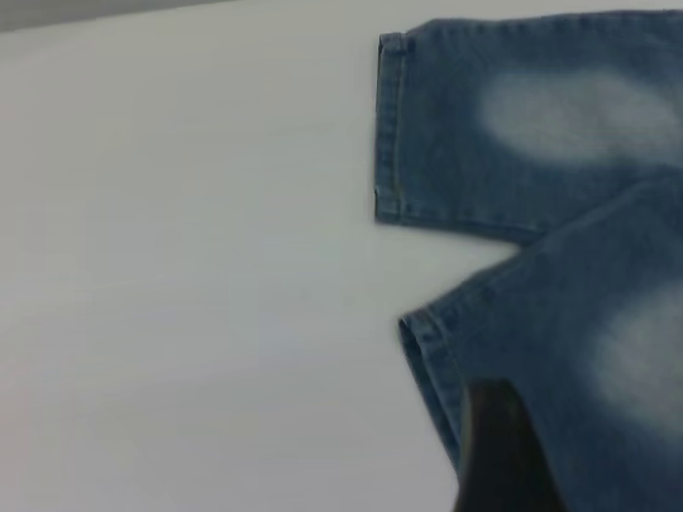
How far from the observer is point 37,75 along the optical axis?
65.4 cm

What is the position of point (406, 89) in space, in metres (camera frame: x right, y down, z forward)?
(0.052, -0.133, 0.615)

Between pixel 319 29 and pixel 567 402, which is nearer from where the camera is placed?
pixel 567 402

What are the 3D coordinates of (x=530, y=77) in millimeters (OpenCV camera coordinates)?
(148, -140, 608)

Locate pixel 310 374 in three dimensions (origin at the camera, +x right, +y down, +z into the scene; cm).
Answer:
(-2.0, 7.6, 49.1)

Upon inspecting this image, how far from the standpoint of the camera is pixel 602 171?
0.553 m

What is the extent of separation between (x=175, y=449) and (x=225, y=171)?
215 mm

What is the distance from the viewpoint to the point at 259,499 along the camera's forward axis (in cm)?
45.1

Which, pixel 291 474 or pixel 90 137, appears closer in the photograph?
pixel 291 474

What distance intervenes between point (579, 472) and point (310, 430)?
0.518ft

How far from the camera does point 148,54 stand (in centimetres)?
66.0

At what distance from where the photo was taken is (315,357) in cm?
49.8

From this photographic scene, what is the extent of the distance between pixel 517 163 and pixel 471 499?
49.8 cm

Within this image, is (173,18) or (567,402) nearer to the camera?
(567,402)

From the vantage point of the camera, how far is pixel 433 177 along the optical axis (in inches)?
22.18

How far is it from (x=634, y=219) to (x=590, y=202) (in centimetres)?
3.3

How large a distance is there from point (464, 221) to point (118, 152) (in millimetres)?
272

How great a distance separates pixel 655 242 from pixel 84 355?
14.99 inches

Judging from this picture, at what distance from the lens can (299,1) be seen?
685 mm

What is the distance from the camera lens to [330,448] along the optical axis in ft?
1.523

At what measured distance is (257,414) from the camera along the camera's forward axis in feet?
1.573
